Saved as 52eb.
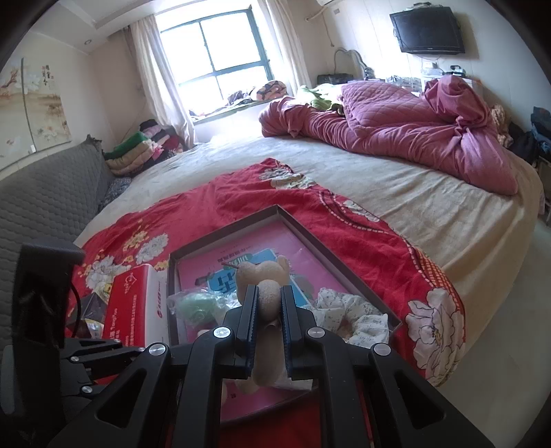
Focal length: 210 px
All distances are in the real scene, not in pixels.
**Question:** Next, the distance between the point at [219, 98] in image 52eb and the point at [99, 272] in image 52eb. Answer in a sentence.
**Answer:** The real-world distance between the point at [219, 98] in image 52eb and the point at [99, 272] in image 52eb is approximately 347.0 centimeters.

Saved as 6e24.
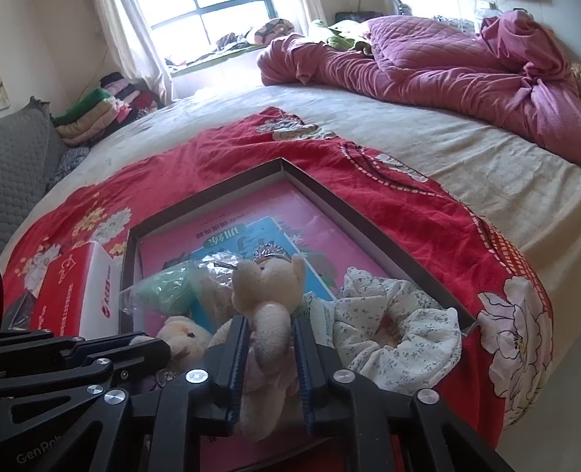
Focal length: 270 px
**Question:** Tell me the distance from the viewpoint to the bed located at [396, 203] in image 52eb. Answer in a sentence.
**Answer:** The bed located at [396, 203] in image 52eb is at a depth of 35.8 centimeters.

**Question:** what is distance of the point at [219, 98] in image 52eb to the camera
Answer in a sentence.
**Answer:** The camera is separated from the point at [219, 98] in image 52eb by 293.9 centimeters.

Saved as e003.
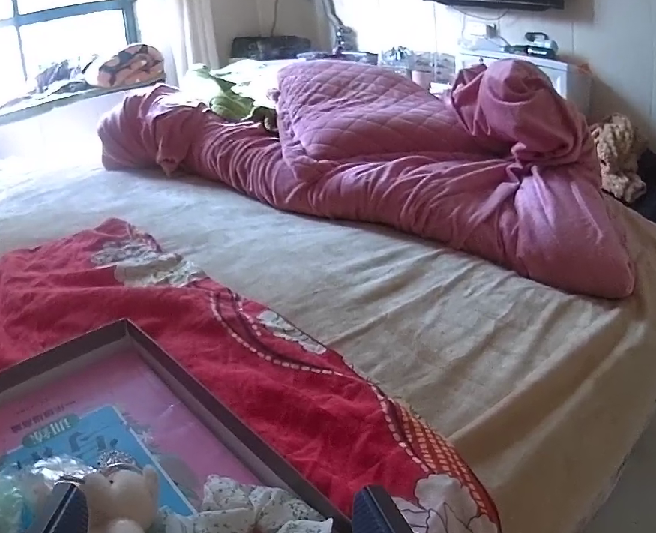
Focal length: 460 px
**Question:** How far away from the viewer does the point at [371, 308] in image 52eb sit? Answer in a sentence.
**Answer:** Looking through the camera, the point at [371, 308] in image 52eb is about 19.6 centimeters away.

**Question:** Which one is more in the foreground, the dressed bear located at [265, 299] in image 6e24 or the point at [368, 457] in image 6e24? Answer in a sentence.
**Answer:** The nearer to the camera, of the dressed bear located at [265, 299] in image 6e24 and the point at [368, 457] in image 6e24, is the point at [368, 457] in image 6e24.

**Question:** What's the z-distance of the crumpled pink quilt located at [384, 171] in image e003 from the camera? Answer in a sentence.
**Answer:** The camera sees the crumpled pink quilt located at [384, 171] in image e003 at a depth of 70.7 centimeters.

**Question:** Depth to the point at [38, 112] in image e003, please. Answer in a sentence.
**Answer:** From the lens, the point at [38, 112] in image e003 is about 243.9 centimeters away.

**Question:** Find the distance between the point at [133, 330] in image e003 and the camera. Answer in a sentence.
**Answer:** The picture puts the point at [133, 330] in image e003 at a depth of 39.8 centimeters.

